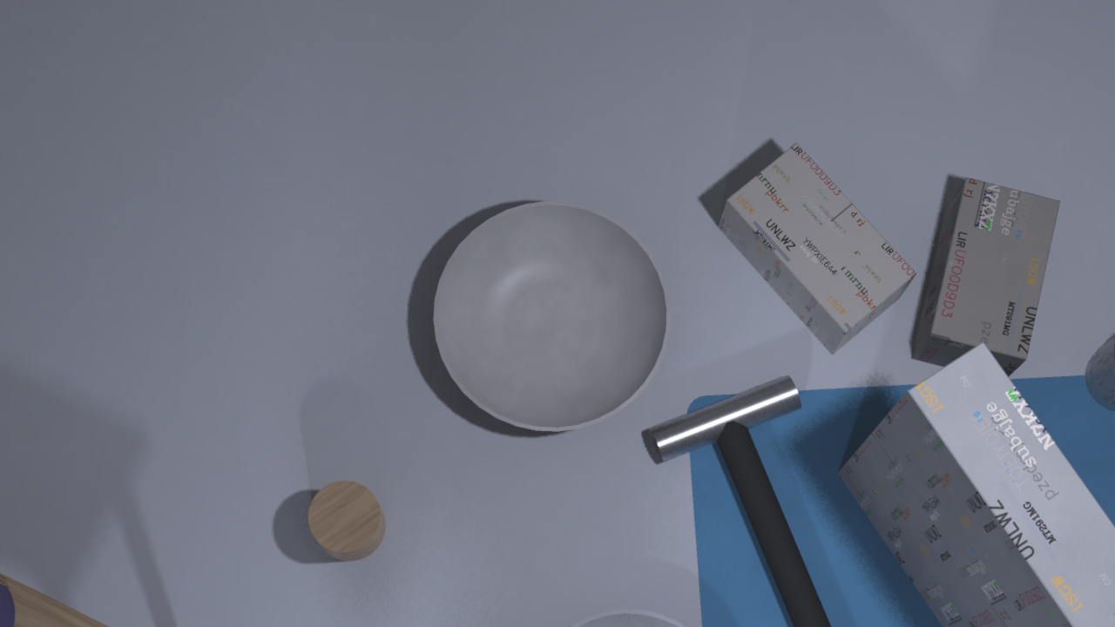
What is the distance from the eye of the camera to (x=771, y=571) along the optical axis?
4.835 ft

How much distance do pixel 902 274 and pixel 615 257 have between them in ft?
0.698

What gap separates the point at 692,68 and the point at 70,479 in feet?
1.847

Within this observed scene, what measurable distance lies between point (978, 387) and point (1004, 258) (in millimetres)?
273

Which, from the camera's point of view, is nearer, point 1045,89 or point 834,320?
point 834,320

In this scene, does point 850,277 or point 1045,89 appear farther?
point 1045,89

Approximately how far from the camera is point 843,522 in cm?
149.7

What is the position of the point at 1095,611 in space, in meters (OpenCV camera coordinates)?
(0.312, 0.173, 1.185)

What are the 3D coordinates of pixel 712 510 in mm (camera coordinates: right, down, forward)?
(114, 145, 1498)

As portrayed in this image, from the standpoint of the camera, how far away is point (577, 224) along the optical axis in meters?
1.521

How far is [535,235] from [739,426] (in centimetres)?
20.9

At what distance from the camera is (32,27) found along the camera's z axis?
1.586 meters

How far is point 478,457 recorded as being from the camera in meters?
1.507

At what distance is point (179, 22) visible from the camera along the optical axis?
1.588 metres

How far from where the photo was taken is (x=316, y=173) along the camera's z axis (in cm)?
155.9

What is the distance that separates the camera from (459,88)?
1576mm

